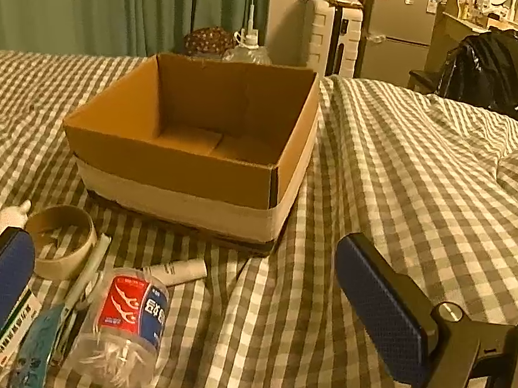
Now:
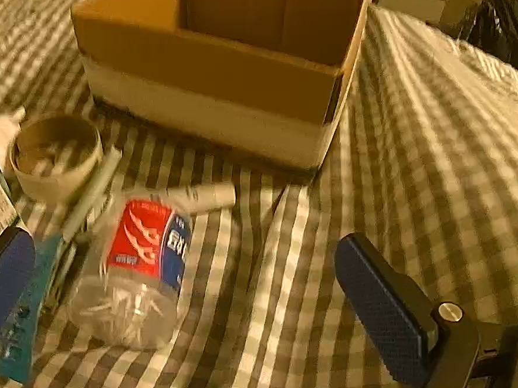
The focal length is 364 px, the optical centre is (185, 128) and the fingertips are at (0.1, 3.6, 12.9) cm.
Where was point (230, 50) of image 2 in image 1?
[190, 154]
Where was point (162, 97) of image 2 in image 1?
[141, 191]
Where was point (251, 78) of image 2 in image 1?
[206, 177]
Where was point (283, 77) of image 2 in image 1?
[230, 175]
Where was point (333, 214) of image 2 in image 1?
[286, 279]
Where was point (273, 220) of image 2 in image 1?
[235, 288]
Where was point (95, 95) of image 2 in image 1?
[88, 189]
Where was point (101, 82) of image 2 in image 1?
[91, 179]
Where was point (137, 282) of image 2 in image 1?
[123, 338]
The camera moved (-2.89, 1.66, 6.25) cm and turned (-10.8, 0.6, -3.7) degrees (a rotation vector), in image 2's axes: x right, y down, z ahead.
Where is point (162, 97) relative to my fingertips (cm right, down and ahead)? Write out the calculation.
Match in image 1: (141, 191)
Lens distortion: small
Corrected for the turn = (141, 191) rotated by (10.8, -0.6, 3.7) degrees = (136, 119)
Parallax in x = 136 − 162 = -26 px
Pixels from centre = 136 − 185 = -49 px
Depth = (focal length × move right − pixels from centre × move ahead) / parallax = (364 × (-2.89) − (-49) × 6.25) / (-26) = (-1051.96 − (-306.25)) / (-26) = -745.71 / (-26) = 28.7 cm
Right of the camera = (x − centre x) × depth / focal length = (162 − 185) × 28.7 / 364 = -1.8 cm
Down from the camera = (y − centre y) × depth / focal length = (97 − 128) × 28.7 / 364 = -2.4 cm
Offset = (right, down, depth) − fingertips = (-1.8, -2.4, 28.7) − (0.1, 3.6, 12.9) = (-1.9, -6.0, 15.8) cm
Would closing now pinch that exact spot? no
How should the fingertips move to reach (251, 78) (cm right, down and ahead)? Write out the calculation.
Match in image 1: (206, 177)
Lens distortion: small
Corrected for the turn = (206, 177) rotated by (10.8, -0.6, 3.7) degrees = (201, 109)
Parallax in x = 201 − 251 = -50 px
Pixels from centre = 201 − 185 = 16 px
Depth = (focal length × move right − pixels from centre × move ahead) / parallax = (364 × (-2.89) − 16 × 6.25) / (-50) = (-1051.96 − 100) / (-50) = -1151.96 / (-50) = 23.0 cm
Right of the camera = (x − centre x) × depth / focal length = (251 − 185) × 23.0 / 364 = 4.2 cm
Down from the camera = (y − centre y) × depth / focal length = (78 − 128) × 23.0 / 364 = -3.2 cm
Offset = (right, down, depth) − fingertips = (4.2, -3.2, 23.0) − (0.1, 3.6, 12.9) = (4.1, -6.8, 10.1) cm
Would closing now pinch that exact spot? no
